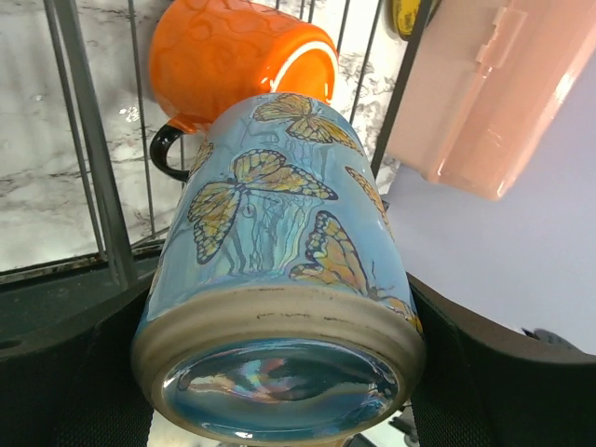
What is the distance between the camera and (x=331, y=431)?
0.108 meters

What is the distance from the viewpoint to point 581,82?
0.617 meters

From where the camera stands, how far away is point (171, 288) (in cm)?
8.4

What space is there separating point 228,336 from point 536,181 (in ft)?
2.465

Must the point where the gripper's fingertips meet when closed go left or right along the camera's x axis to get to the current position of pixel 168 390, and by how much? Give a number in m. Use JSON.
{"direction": "left", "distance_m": 0.026}

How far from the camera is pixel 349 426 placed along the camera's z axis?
106 millimetres

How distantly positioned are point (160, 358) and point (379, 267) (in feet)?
0.183

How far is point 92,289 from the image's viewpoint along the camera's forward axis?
0.973 ft

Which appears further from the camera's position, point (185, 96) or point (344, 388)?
point (185, 96)

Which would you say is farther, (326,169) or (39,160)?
(39,160)

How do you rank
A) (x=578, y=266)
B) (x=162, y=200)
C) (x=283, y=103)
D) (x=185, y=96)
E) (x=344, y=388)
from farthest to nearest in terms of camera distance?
(x=578, y=266) > (x=162, y=200) > (x=185, y=96) > (x=283, y=103) > (x=344, y=388)

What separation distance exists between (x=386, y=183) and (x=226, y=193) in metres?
0.704

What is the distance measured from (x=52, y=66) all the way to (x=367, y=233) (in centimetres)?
20.4

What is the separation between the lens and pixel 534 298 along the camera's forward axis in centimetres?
69.7

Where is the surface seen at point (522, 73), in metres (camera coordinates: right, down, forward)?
(0.293, -0.204, 0.476)

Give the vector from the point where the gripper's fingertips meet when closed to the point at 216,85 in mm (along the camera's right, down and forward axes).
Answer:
(-38, -94, 43)

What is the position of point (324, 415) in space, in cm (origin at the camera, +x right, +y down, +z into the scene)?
(0.7, 5.3, 10.2)

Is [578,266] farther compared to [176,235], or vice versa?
[578,266]

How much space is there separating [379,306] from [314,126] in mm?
77

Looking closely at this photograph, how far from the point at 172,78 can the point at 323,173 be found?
0.478 feet

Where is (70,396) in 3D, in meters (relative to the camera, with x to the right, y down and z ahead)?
(-0.048, 0.035, 0.075)

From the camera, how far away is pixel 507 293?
72.1 centimetres

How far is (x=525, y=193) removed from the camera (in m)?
0.679

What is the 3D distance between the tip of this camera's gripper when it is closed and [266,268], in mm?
71

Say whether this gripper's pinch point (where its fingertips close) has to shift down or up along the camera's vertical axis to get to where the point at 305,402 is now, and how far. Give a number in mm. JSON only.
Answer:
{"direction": "down", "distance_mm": 28}

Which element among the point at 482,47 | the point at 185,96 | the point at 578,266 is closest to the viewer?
the point at 185,96

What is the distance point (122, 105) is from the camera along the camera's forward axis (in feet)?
0.788
